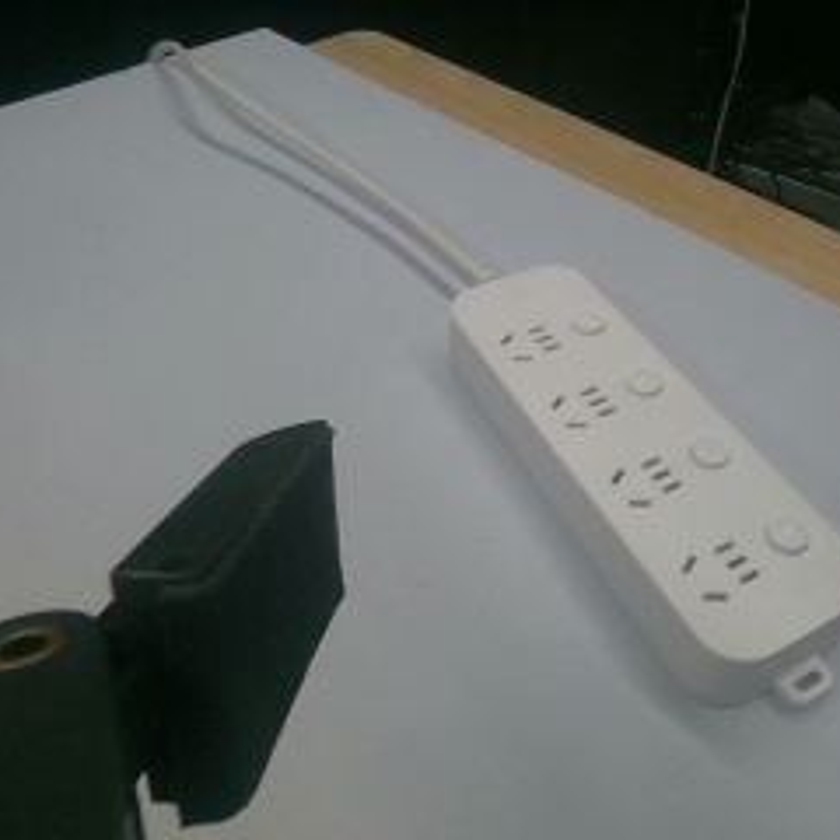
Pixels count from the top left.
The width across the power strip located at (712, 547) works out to 73 millimeters.
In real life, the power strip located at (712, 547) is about 203 millimeters long.
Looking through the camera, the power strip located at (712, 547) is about 251 millimeters away.
